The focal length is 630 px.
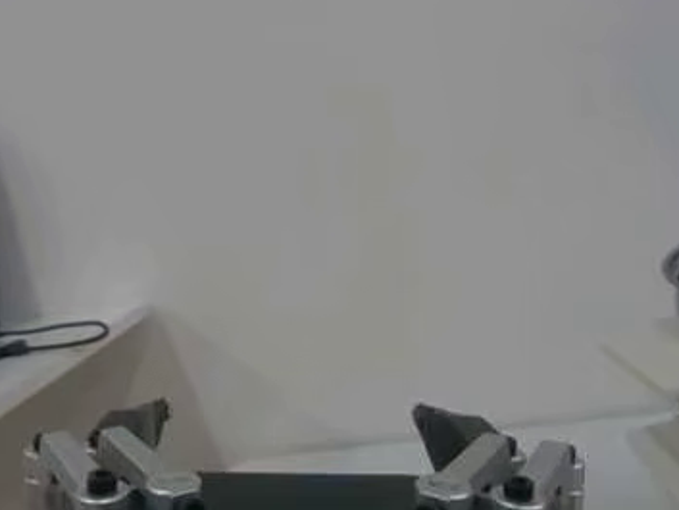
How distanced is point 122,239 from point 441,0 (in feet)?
1.427

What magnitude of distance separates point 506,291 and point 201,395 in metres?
0.366

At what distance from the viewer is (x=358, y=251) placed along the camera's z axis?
0.692 meters

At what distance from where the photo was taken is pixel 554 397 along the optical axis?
27.02 inches

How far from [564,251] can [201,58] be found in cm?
43.4

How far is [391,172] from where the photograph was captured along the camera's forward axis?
67.6 centimetres

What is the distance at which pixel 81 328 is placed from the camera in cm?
61.9

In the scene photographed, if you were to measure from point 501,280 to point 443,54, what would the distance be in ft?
0.778

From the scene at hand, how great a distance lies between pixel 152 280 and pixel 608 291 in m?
0.491

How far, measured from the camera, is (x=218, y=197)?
2.307 ft

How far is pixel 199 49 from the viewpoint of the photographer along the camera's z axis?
0.684 metres

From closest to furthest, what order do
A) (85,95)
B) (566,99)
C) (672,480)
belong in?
1. (672,480)
2. (566,99)
3. (85,95)

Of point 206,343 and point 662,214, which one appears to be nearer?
point 662,214

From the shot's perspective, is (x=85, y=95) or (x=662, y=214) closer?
(x=662, y=214)

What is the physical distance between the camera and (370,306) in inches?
27.51

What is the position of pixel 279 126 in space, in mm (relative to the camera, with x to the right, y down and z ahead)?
(-66, -139, 684)

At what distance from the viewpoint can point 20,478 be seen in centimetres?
78.9

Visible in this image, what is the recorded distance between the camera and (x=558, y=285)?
26.44 inches

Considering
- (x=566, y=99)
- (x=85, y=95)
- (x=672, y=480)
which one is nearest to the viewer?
(x=672, y=480)

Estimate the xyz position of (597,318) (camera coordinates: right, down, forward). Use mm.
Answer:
(258, 64, 671)

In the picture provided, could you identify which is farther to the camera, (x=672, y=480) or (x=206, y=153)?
(x=206, y=153)

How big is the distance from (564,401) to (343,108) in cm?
38.2

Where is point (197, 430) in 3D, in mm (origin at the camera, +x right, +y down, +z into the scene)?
(-173, 211, 747)
